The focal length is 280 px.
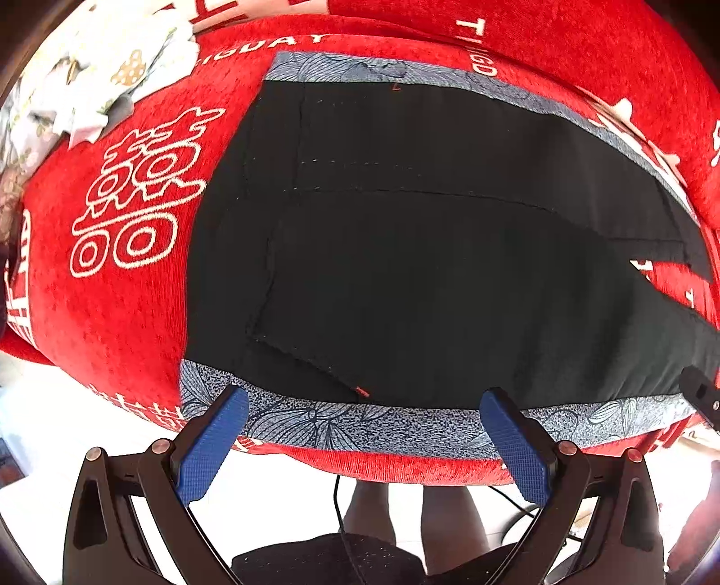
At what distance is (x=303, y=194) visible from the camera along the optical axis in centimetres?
19.4

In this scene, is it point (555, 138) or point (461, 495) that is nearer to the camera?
point (555, 138)

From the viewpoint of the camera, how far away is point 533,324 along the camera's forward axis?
0.175 meters

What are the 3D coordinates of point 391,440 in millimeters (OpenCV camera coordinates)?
(22, 97, 179)

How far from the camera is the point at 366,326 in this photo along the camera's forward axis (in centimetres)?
18.3

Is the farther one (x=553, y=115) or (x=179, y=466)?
(x=553, y=115)

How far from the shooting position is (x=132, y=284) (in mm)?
190

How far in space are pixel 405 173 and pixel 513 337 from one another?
0.144 metres

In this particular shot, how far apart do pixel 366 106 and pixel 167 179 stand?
19.7cm

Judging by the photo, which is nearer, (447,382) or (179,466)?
(179,466)

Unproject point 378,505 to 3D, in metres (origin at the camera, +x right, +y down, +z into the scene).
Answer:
(0.040, 0.420, 0.464)

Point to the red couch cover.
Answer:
(113,293)

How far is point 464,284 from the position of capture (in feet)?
0.591

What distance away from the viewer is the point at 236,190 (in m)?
0.196

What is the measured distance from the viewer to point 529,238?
17.9 cm

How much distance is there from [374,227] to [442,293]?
6.5cm

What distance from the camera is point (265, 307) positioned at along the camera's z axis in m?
0.187

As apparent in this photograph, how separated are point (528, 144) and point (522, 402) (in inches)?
8.83
